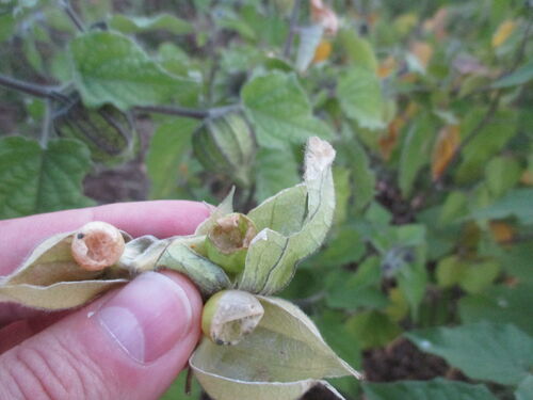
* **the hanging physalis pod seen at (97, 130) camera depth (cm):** 23.3
